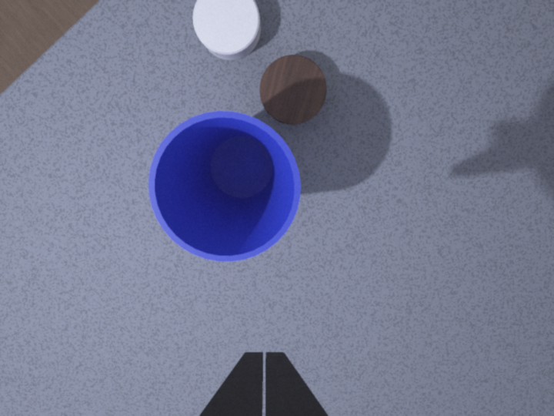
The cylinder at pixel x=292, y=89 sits 10.9 in from the camera.
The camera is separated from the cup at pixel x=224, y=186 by 12.2 in.
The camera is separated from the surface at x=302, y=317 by 13.2 in.
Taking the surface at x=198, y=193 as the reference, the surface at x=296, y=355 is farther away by 3.1 in.
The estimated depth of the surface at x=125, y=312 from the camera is 13.1 in.
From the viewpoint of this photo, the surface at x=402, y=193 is 12.4 in away.
